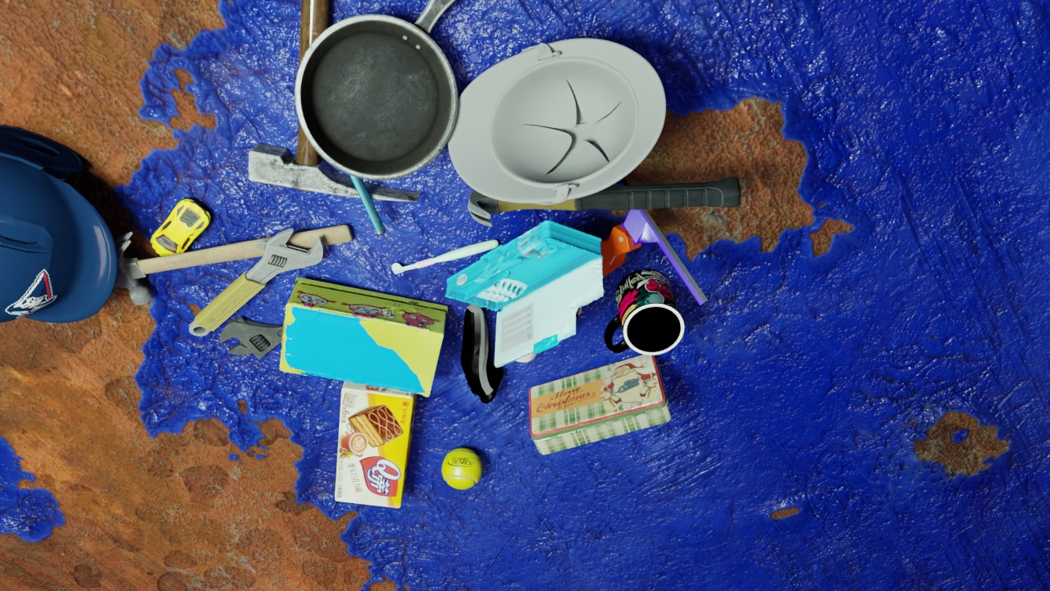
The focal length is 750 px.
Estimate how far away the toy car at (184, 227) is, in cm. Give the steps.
Edges: (200, 205), (158, 255)
Actual span across the view ~ 8.9 cm
Span in the image = sqrt((200 - 158)**2 + (255 - 205)**2) = 65 px
Distance from the camera = focal length * actual span / span in the image = 750 * 8.9 / 65 = 102.7 cm
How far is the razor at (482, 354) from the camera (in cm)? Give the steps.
Edges: (465, 310), (493, 399)
Actual span across the view ~ 13.7 cm
Span in the image = sqrt((493 - 465)**2 + (399 - 310)**2) = 93 px
Distance from the camera = focal length * actual span / span in the image = 750 * 13.7 / 93 = 110.5 cm
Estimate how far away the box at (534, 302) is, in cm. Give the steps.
Edges: (445, 296), (600, 239)
Actual span across the view ~ 21.1 cm
Span in the image = sqrt((600 - 445)**2 + (296 - 239)**2) = 165 px
Distance from the camera = focal length * actual span / span in the image = 750 * 21.1 / 165 = 95.9 cm
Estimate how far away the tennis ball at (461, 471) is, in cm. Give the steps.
Edges: (461, 447), (461, 489)
Actual span across the view ~ 6.8 cm
Span in the image = 489 - 447 = 42 px
Distance from the camera = focal length * actual span / span in the image = 750 * 6.8 / 42 = 121.4 cm
